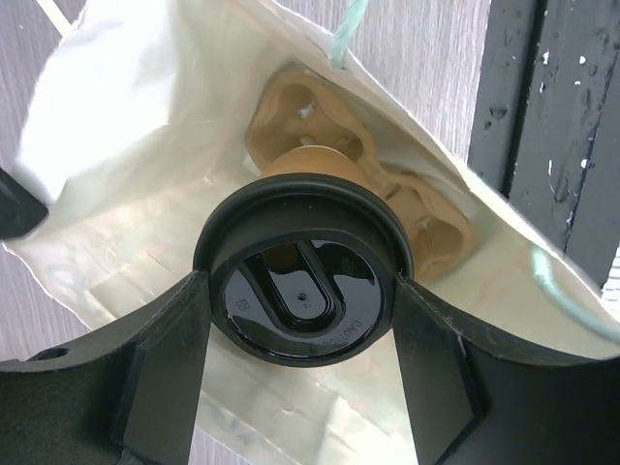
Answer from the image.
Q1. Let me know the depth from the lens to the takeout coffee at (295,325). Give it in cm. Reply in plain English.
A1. Looking through the camera, the takeout coffee at (295,325) is about 15 centimetres away.

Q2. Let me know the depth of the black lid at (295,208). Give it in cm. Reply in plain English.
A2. Looking through the camera, the black lid at (295,208) is about 13 centimetres away.

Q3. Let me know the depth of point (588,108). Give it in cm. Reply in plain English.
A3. Looking through the camera, point (588,108) is about 32 centimetres away.

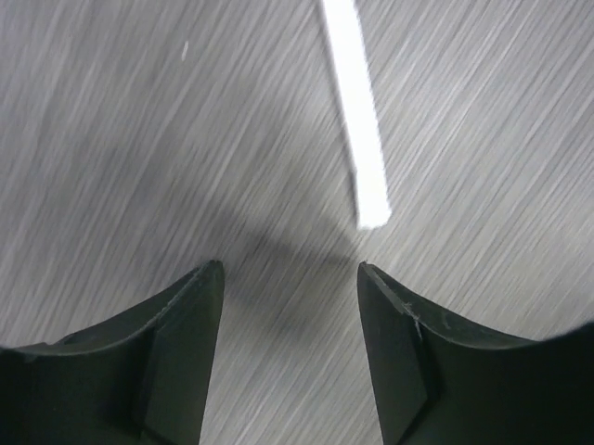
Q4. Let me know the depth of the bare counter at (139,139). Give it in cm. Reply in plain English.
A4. Looking through the camera, the bare counter at (139,139) is about 14 centimetres away.

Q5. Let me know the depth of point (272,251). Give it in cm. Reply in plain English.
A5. Looking through the camera, point (272,251) is about 15 centimetres away.

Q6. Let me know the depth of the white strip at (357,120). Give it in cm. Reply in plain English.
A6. Looking through the camera, the white strip at (357,120) is about 14 centimetres away.

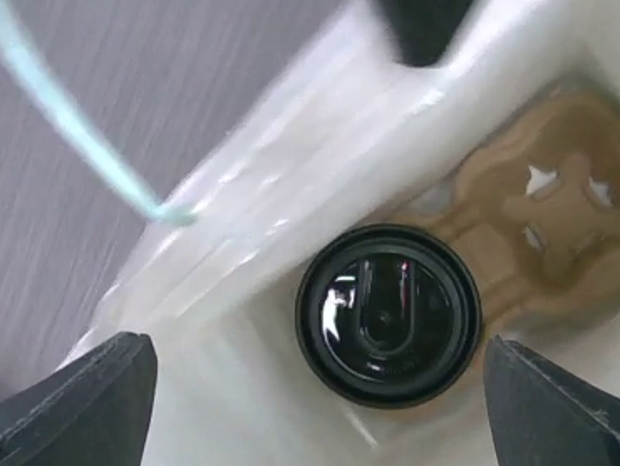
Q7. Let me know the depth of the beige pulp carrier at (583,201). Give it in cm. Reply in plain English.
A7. Looking through the camera, the beige pulp carrier at (583,201) is about 34 centimetres away.

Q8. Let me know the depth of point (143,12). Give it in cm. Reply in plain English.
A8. Looking through the camera, point (143,12) is about 51 centimetres away.

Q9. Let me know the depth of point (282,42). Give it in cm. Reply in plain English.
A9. Looking through the camera, point (282,42) is about 46 centimetres away.

